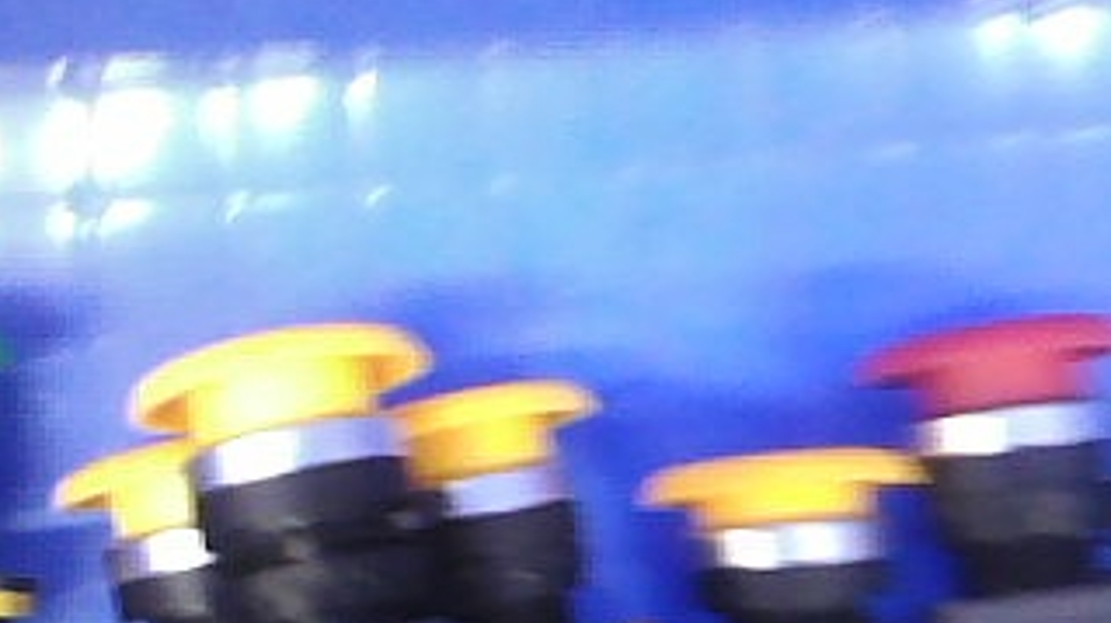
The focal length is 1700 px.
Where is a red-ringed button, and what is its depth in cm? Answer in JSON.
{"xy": [1018, 360], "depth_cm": 23.5}
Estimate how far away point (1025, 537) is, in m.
0.23
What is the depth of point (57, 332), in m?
0.26
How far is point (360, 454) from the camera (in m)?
0.20
